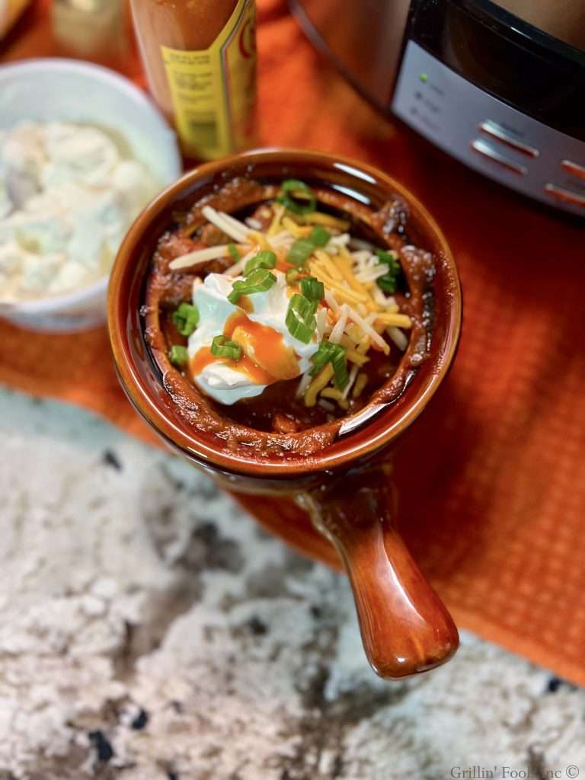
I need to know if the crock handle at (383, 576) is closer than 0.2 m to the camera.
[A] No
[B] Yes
[A]
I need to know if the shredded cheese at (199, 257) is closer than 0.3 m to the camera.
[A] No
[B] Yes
[A]
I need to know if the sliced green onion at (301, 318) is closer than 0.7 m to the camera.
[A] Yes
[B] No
[A]
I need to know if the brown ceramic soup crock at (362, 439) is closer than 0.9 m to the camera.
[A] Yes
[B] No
[A]
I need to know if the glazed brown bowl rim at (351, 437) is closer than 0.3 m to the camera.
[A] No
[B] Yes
[A]
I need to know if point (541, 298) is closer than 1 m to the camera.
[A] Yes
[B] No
[A]
